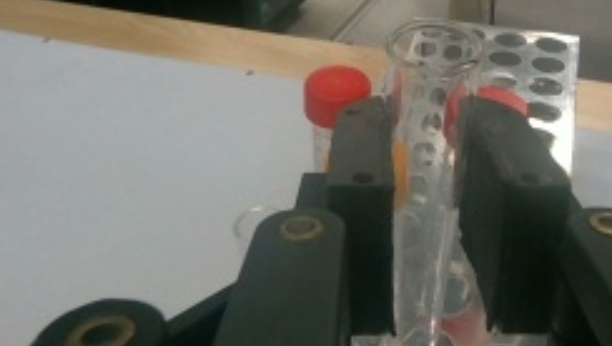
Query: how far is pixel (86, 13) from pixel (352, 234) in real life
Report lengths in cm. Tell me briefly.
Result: The distance separating pixel (352, 234) and pixel (86, 13) is roughly 58.7 cm.
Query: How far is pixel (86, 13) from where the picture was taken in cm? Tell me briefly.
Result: The image puts pixel (86, 13) at a depth of 59.3 cm.
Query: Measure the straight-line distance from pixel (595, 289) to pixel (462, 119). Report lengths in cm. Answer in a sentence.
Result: Pixel (462, 119) lies at a distance from pixel (595, 289) of about 3.6 cm.
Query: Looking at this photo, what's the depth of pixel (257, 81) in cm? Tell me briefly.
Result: Measured from the camera, pixel (257, 81) is 42.8 cm away.
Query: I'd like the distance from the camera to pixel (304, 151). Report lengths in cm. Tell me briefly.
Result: Pixel (304, 151) is at a depth of 35.9 cm.
